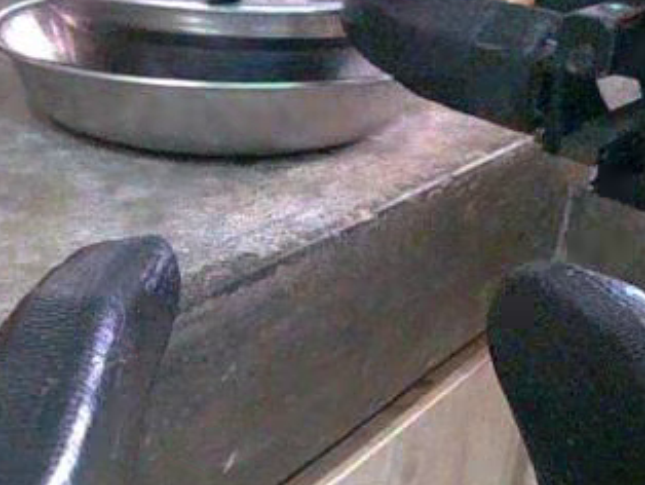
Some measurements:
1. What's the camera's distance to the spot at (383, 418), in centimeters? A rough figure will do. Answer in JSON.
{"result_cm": 30}
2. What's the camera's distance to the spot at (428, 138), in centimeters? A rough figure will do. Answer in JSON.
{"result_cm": 31}
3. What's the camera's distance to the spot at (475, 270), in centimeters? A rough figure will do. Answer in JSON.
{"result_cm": 32}
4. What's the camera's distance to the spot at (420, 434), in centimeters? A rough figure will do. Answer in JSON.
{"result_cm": 33}
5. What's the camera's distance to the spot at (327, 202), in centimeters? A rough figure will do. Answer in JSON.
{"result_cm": 25}
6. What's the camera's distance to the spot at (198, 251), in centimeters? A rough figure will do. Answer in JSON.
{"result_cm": 22}
